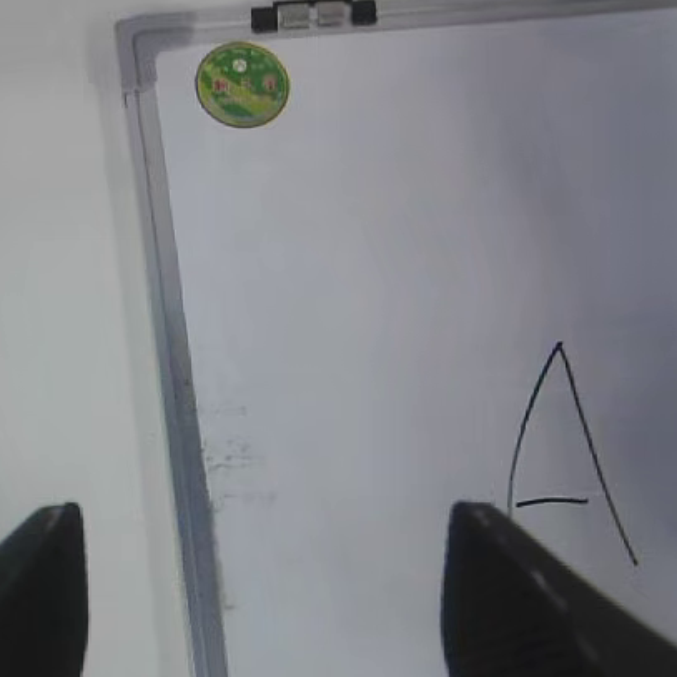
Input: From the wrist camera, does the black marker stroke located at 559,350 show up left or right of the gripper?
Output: right
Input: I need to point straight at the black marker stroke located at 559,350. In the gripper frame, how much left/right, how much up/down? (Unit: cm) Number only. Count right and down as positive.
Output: (16.8, 9.4)
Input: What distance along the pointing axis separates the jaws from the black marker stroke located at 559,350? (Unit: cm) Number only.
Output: 32.7
